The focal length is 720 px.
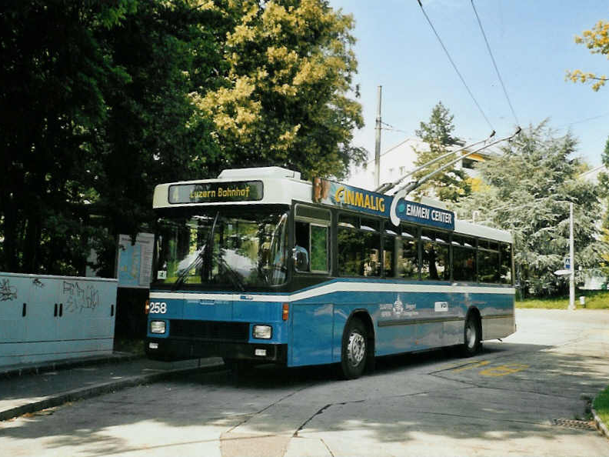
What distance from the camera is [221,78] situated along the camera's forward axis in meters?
22.6

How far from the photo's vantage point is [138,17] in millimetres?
14118

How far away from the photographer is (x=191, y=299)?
1063cm

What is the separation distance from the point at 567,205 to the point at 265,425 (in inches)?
1885

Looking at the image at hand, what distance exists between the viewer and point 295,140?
2556 centimetres

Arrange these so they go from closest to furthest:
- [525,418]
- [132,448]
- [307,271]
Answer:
[132,448] → [525,418] → [307,271]

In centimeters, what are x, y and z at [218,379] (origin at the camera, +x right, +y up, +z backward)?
(-139, -244, -1169)

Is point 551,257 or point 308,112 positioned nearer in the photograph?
point 308,112

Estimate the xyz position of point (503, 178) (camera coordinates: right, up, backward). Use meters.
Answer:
(15.19, 3.79, -54.82)

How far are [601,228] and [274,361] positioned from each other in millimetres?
51260

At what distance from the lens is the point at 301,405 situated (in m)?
8.97

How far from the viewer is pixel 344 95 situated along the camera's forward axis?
3085cm

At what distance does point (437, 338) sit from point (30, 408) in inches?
337

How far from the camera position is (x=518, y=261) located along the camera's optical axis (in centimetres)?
5184

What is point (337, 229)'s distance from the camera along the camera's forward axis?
1144 centimetres

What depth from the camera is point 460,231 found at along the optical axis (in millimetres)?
15930

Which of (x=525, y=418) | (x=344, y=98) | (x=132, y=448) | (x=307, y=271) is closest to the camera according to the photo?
(x=132, y=448)

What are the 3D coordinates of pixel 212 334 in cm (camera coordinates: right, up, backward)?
(-133, -153, -1049)

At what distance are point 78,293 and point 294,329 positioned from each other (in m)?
4.94

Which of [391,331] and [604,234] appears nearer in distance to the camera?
[391,331]

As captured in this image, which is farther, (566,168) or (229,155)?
(566,168)

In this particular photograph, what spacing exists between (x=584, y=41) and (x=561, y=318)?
78.6 ft

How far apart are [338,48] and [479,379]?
802 inches
